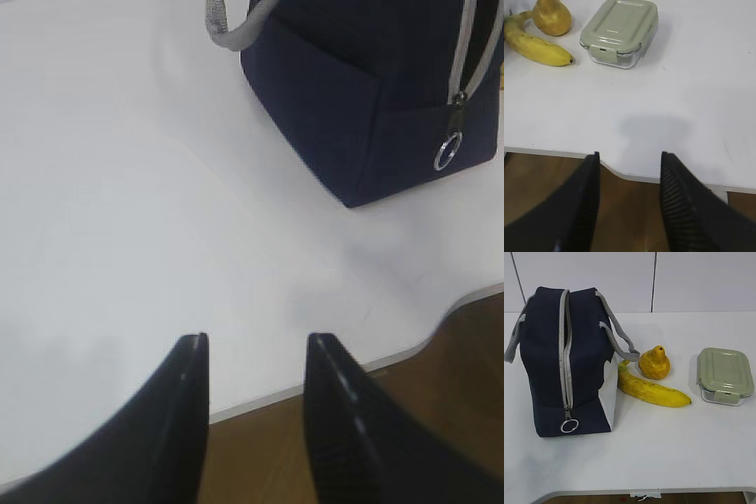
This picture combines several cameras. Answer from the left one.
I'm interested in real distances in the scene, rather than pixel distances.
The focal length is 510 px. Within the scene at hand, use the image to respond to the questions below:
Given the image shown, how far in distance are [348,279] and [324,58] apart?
0.520 ft

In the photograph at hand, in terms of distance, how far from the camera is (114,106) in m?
0.52

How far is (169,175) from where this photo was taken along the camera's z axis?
1.507 ft

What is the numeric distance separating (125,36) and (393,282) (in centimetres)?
42.4

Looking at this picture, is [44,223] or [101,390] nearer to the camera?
[101,390]

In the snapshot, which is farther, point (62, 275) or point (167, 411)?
point (62, 275)

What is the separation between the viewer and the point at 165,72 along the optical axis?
549 mm

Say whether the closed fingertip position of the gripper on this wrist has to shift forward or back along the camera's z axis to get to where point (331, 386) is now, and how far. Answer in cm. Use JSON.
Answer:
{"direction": "back", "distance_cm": 2.9}

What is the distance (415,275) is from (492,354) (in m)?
0.77

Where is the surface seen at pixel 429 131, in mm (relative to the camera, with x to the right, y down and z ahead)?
(126, -86, 368)

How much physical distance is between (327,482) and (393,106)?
0.948 ft

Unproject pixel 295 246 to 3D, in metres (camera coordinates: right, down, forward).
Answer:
(0.034, -0.005, 0.406)

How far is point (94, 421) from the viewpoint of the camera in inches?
13.26

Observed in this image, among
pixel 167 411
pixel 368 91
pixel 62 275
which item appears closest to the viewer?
pixel 167 411

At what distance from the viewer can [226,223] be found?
42.3 cm

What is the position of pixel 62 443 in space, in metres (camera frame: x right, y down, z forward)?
(-0.119, 0.120, 0.330)

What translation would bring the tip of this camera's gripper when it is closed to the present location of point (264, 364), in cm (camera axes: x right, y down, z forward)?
(0.7, 4.9, 23.2)

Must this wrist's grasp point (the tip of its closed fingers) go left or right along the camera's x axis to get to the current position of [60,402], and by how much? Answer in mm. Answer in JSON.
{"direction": "left", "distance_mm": 127}

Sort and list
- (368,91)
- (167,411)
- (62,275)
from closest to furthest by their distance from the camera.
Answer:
(167,411) < (368,91) < (62,275)

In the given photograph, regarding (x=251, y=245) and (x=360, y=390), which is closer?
(x=360, y=390)

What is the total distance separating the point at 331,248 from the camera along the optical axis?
0.40m

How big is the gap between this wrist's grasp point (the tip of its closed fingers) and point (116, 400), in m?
0.25

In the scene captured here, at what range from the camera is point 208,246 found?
411mm

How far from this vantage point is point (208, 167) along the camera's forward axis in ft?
1.51

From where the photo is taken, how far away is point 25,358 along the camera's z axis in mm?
365

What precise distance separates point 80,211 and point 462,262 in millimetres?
311

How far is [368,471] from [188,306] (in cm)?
31.8
